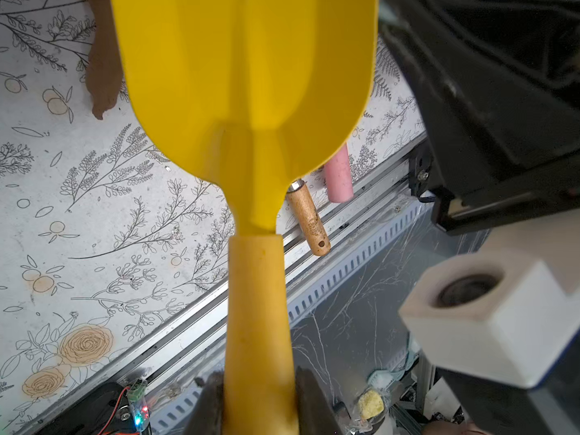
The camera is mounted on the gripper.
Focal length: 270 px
Along the viewing direction, how far away is pixel (221, 387)?
7.9 cm
Of pixel (366, 293) and pixel (335, 21), which has the smaller depth?
pixel (335, 21)
Pixel (224, 17) and pixel (383, 137): which is further from the camera?
pixel (383, 137)
